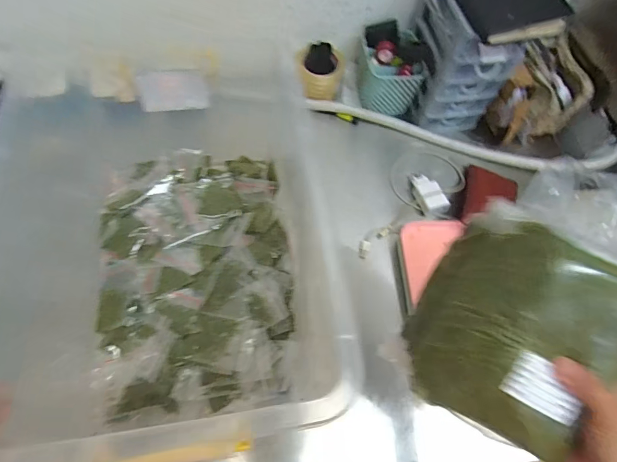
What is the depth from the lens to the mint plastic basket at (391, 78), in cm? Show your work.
Edges: (394, 18), (394, 117)
True span across the view ~ 19.7 cm
Span in pixels = 117 - 18 = 99 px
Focal length ~ 400 px
Depth = focal length * true span / span in pixels = 400 * 19.7 / 99 = 79.6 cm
